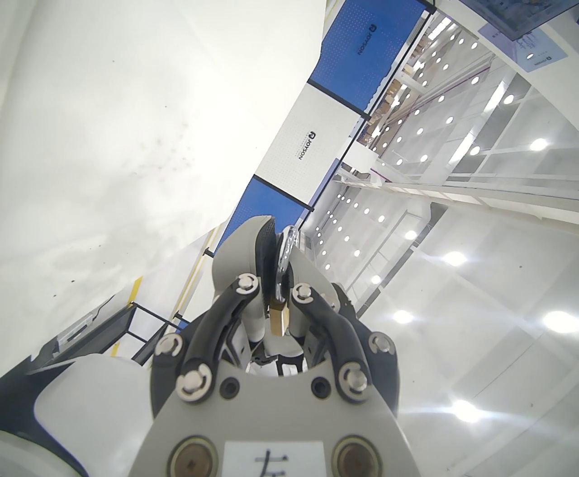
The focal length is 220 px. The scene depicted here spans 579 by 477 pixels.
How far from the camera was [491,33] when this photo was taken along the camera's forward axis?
6.821ft

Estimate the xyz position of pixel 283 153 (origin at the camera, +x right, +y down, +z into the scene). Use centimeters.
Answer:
(2.1, -120.3, 302.8)

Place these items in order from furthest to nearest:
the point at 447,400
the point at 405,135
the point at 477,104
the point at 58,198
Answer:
1. the point at 405,135
2. the point at 477,104
3. the point at 447,400
4. the point at 58,198

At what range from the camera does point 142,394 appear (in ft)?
1.334

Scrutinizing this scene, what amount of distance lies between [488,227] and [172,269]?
837.5 centimetres

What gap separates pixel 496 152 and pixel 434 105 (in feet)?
14.294

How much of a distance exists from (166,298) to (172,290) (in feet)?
0.455

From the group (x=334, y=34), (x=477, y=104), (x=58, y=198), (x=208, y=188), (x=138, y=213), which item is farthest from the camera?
(x=477, y=104)

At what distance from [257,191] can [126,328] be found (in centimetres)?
233.5

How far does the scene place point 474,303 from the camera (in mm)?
5979

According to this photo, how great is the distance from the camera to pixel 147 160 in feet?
0.693

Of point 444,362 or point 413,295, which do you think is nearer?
point 444,362

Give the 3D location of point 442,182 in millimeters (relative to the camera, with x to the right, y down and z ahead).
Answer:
(5889, -2101, 7730)

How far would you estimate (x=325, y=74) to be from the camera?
2629 mm

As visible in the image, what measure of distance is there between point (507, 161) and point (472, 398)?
6621 mm

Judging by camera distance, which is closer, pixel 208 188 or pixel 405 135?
pixel 208 188

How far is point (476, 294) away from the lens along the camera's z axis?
5995 millimetres

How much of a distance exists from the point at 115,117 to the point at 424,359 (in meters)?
8.951

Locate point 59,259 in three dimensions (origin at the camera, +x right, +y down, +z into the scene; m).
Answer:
(-0.198, 0.018, 0.181)

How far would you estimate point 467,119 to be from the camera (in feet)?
22.913

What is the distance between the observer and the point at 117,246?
0.840ft

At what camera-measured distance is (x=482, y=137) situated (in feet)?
21.926

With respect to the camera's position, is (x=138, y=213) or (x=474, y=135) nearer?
(x=138, y=213)
